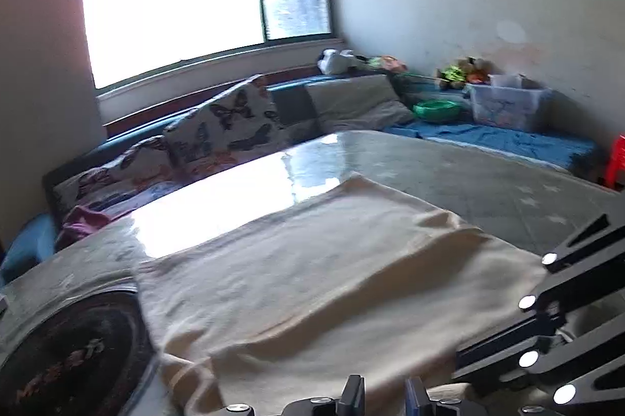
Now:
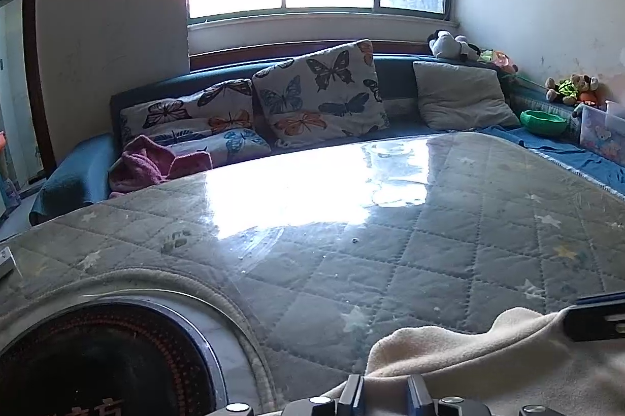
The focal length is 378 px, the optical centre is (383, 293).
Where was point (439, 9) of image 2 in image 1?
[325, 29]
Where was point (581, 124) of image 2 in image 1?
[473, 103]
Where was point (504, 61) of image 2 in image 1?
[392, 63]
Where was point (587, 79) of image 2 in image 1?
[471, 60]
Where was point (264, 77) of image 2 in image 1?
[174, 130]
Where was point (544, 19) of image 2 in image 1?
[421, 14]
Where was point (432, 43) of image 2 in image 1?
[321, 64]
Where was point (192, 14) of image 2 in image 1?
[98, 85]
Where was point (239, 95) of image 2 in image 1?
[155, 152]
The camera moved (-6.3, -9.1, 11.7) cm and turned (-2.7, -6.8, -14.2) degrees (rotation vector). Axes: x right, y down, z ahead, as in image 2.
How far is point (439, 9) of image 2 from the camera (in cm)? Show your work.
In image 1: (325, 29)
Lens distortion: too large to triangulate
Depth by eye ≈ 234.1 cm
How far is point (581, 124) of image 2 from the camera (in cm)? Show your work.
In image 1: (473, 103)
Lens distortion: too large to triangulate
Depth by eye ≈ 165.6 cm
